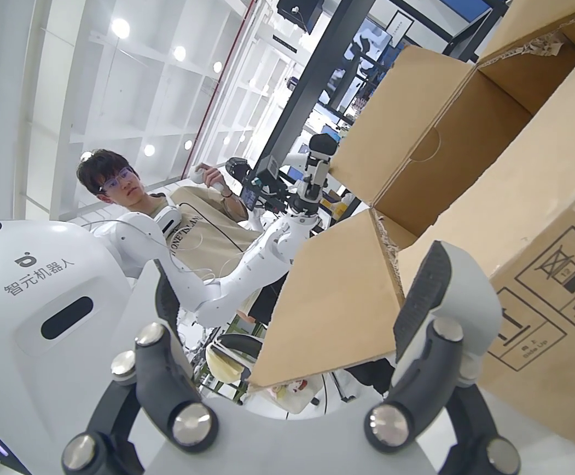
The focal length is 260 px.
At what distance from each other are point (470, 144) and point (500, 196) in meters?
0.239

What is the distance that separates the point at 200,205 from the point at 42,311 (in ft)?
2.948

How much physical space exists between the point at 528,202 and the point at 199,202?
1.172 m

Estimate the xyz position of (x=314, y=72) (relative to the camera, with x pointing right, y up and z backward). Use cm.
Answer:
(7.8, 50.8, -81.3)

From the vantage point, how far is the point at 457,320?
0.074 meters

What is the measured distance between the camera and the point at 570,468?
0.508 feet

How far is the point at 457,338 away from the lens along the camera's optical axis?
0.069 meters

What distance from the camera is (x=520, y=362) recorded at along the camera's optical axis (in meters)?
0.139

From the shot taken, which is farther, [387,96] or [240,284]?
[240,284]

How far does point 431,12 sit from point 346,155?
409.2 cm

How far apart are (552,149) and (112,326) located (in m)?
0.496

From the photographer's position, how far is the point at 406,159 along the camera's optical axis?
0.372 metres

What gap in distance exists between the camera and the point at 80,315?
0.343 metres

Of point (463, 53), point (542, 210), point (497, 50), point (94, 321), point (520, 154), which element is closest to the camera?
point (542, 210)

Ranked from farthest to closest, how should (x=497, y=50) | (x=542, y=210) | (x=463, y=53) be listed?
(x=463, y=53), (x=497, y=50), (x=542, y=210)

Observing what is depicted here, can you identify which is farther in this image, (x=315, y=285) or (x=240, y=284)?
(x=240, y=284)

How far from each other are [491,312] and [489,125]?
0.367 meters

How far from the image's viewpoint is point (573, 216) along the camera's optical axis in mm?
101

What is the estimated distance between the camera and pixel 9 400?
0.268 meters

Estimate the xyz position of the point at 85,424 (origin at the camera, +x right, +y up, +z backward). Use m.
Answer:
(-0.244, -0.225, -0.315)

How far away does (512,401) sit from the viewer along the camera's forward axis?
0.499ft

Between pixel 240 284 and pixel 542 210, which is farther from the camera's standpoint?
pixel 240 284

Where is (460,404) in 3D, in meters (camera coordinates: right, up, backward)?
(0.051, -0.050, -0.074)
